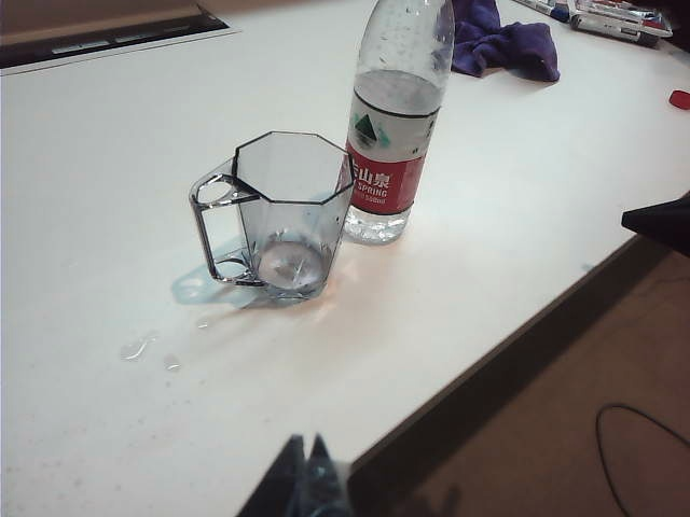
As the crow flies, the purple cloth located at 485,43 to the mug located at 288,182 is 467 millimetres.
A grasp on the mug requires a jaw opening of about 98 millimetres.
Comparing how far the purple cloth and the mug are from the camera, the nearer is the mug.
